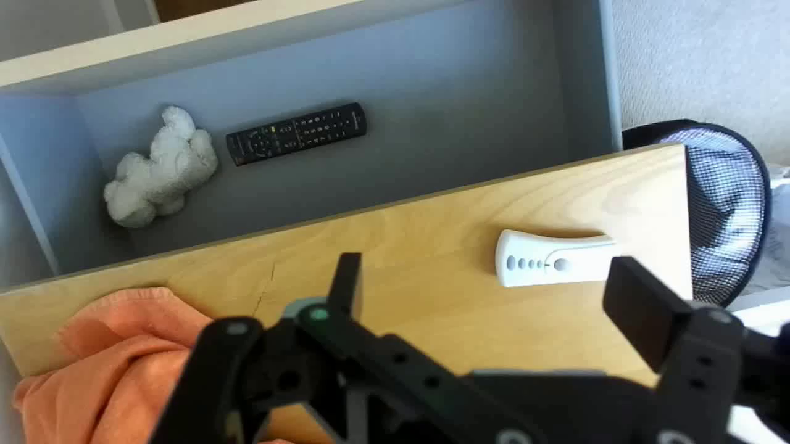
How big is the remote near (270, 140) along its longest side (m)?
0.211 metres
